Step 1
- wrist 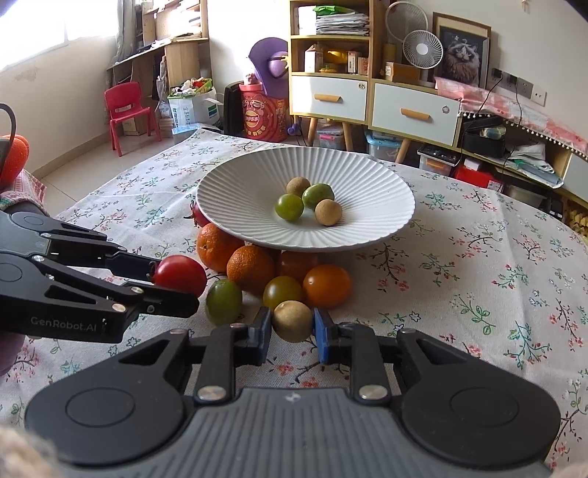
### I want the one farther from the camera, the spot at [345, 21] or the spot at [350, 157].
spot at [345, 21]

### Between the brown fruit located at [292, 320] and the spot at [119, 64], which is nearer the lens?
brown fruit located at [292, 320]

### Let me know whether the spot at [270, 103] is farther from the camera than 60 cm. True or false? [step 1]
true

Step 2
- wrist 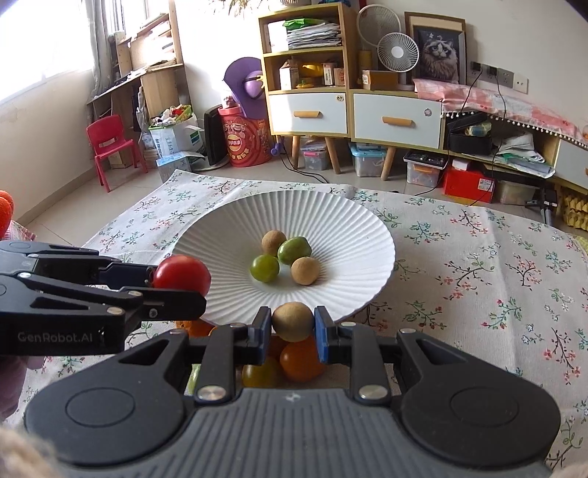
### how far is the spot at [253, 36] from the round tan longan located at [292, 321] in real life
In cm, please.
161.3

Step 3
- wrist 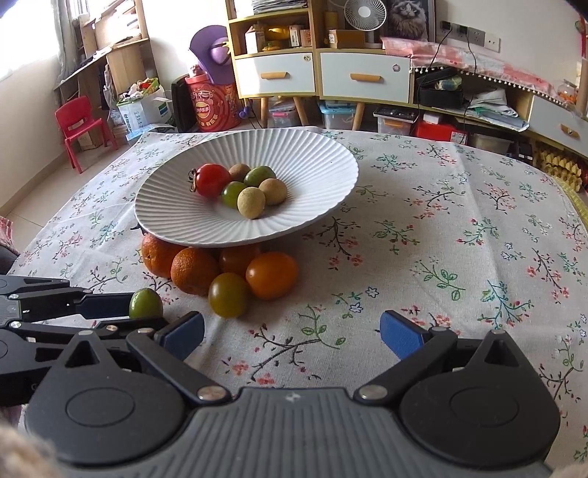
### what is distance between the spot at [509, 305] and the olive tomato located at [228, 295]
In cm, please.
19.9

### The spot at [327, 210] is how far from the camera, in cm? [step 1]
25.0

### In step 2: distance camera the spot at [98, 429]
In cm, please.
3.5

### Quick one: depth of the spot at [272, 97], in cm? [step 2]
110.2

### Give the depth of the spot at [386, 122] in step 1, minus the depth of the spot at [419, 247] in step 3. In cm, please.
80.8

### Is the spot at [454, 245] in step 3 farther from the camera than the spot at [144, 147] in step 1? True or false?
false

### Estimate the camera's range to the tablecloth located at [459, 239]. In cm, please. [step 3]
20.5

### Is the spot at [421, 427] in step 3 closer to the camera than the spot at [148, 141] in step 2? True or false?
true

